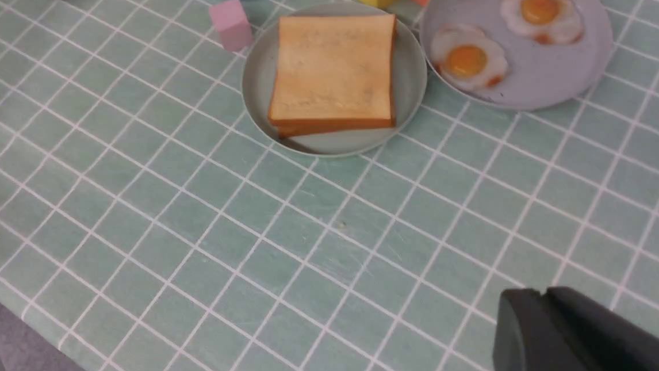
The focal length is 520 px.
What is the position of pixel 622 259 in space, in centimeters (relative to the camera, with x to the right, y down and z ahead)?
(25.3, 6.4, 45.1)

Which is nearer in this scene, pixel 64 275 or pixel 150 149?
pixel 64 275

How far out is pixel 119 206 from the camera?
534 mm

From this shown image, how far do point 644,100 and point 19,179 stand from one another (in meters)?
0.65

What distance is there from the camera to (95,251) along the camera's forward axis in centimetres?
51.4

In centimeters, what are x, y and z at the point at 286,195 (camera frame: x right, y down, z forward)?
(-4.3, 1.0, 51.8)

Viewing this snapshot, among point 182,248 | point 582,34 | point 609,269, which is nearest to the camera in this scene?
point 609,269

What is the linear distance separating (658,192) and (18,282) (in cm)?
60.8

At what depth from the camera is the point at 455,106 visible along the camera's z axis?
0.54m

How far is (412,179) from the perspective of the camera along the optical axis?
51.0 centimetres

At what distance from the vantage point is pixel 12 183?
56.1cm

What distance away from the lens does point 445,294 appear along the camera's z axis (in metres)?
0.46

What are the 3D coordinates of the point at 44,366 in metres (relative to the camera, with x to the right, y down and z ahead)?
(-0.641, 0.408, 1.167)

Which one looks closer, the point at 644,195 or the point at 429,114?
the point at 644,195

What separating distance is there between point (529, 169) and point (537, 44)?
14.9cm

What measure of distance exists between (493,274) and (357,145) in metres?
0.18

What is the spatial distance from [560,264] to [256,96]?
0.35 m

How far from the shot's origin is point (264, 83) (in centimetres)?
58.0

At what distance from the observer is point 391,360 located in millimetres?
436

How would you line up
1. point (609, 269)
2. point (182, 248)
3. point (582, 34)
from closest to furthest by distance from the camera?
point (609, 269)
point (182, 248)
point (582, 34)

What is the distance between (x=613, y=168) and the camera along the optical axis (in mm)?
490

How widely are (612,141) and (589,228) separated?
0.10 metres
